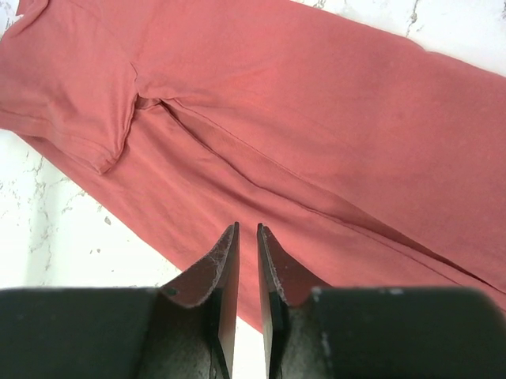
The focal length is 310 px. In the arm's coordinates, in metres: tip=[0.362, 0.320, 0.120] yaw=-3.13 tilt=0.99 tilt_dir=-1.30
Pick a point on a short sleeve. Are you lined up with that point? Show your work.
Short sleeve: at (69, 94)
Spot straight below the gripper: (296, 225)
Gap right in the image ~ -0.253 m
Gap up in the image ~ 0.145 m
Image right, in the arm's axes = (cos(yaw), sin(yaw)) = (cos(-3.13), sin(-3.13)) = (-1.000, -0.012)
Image up, in the arm's axes = (-sin(yaw), cos(yaw)) = (0.012, -1.000)
Move = gap right * image right + gap up * image up = -0.253 * (-1.000, -0.012) + 0.145 * (0.012, -1.000) = (0.255, -0.142) m
Target = tip + move = (0.362, 0.320) + (0.255, -0.142) = (0.617, 0.178) m
Distance to move = sqrt(0.255**2 + (-0.142)**2) = 0.292 m
Lined up (within 0.02 m)? 0.292 >= 0.02, so no
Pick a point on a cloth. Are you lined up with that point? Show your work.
Cloth: at (201, 116)
Spot straight below the gripper: (296, 225)
Gap right in the image ~ -0.080 m
Gap up in the image ~ 0.095 m
Image right, in the arm's axes = (cos(yaw), sin(yaw)) = (cos(-3.13), sin(-3.13)) = (-1.000, -0.012)
Image up, in the arm's axes = (-sin(yaw), cos(yaw)) = (0.012, -1.000)
Move = gap right * image right + gap up * image up = -0.080 * (-1.000, -0.012) + 0.095 * (0.012, -1.000) = (0.081, -0.094) m
Target = tip + move = (0.362, 0.320) + (0.081, -0.094) = (0.443, 0.226) m
Distance to move = sqrt(0.081**2 + (-0.094)**2) = 0.124 m
Lined up (within 0.02 m)? 0.124 >= 0.02, so no
